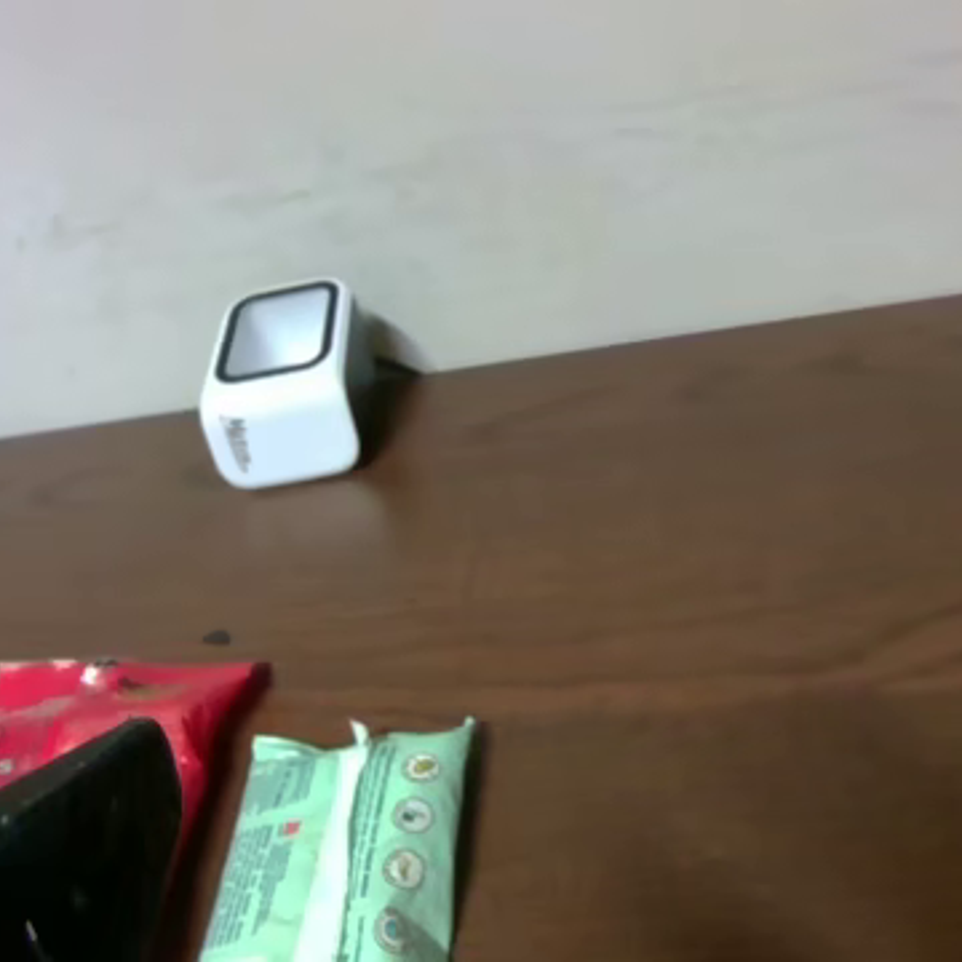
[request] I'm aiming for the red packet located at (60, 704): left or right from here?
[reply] left
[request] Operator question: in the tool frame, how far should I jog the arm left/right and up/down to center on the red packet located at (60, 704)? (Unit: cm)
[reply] left by 21.7 cm, then down by 15.3 cm
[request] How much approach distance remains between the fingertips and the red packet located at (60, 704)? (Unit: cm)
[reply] ~20.1 cm
